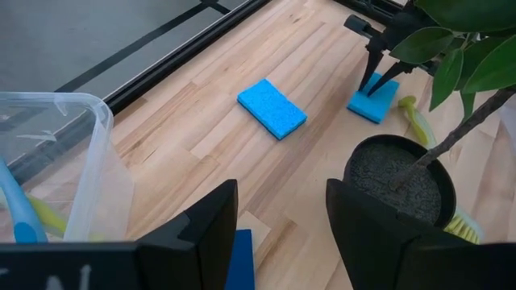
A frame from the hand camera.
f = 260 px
Aiming the tool tip at the blue brush near x=27, y=228 without moving forward requires 225 mm left and 96 mm down.
In the gripper's forward direction, the gap from the tips to the blue brush near x=27, y=228 measures 101 mm.
The forward offset of the blue sponge near x=264, y=101 from the gripper's fingertips along the approach axis is 332 mm.
